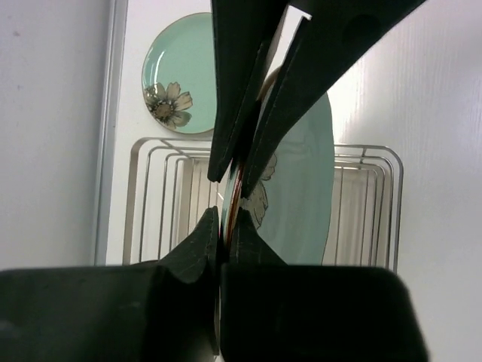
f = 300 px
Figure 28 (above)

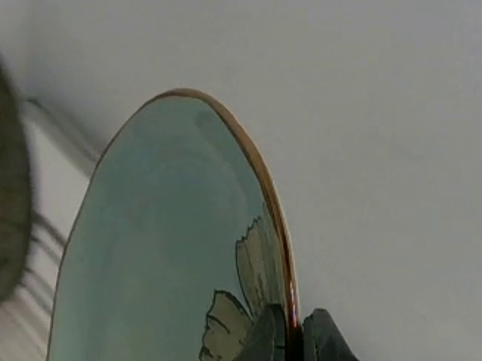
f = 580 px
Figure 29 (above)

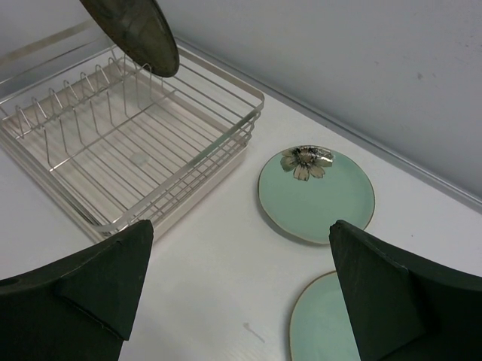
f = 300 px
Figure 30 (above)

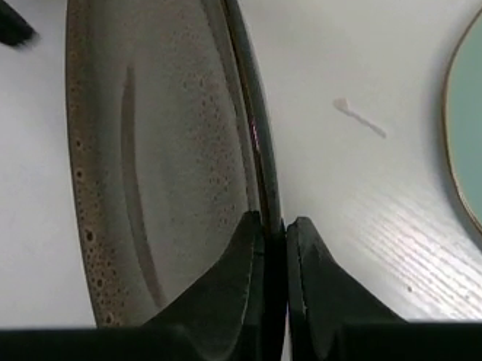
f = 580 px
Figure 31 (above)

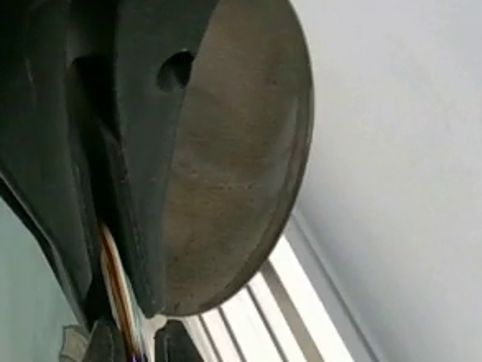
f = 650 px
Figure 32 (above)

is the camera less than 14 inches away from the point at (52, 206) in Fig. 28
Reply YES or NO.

NO

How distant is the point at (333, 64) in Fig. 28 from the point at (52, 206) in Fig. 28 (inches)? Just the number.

22.5

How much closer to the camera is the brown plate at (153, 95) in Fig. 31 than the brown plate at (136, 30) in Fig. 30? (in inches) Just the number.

9.0

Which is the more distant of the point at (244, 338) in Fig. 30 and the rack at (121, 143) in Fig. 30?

rack at (121, 143) in Fig. 30

